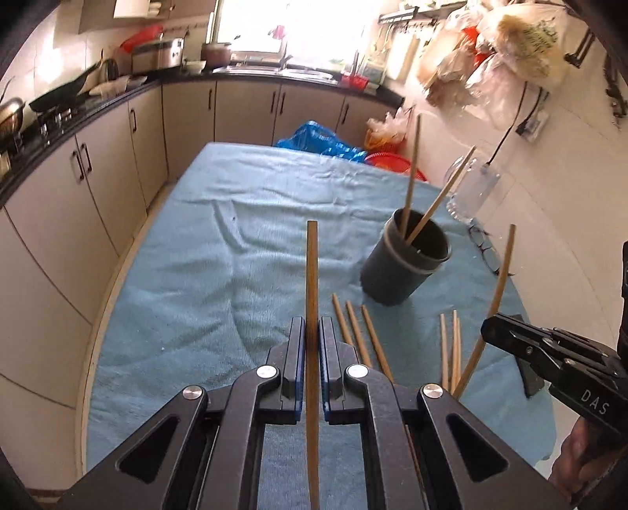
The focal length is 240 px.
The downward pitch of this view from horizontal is 47 deg.
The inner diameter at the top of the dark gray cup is 7 cm.
